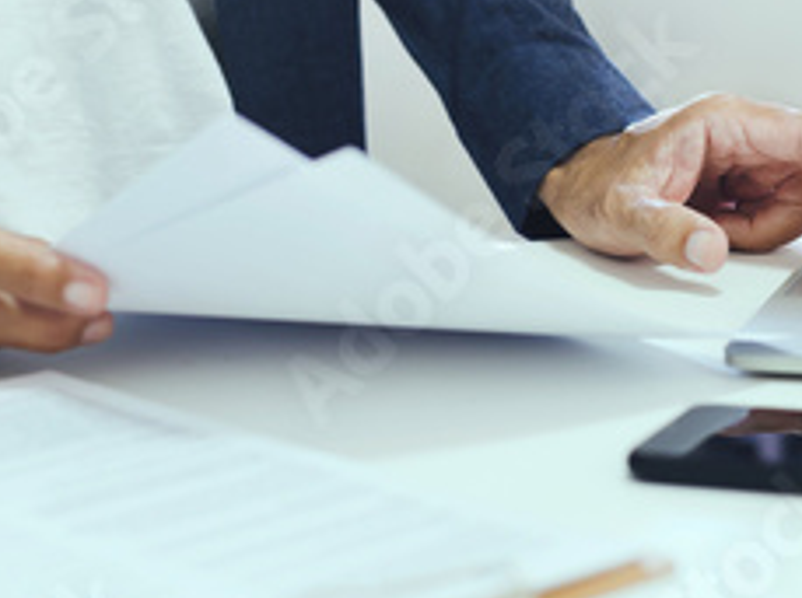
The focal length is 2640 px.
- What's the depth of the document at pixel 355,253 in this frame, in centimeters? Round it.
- 92 centimeters.
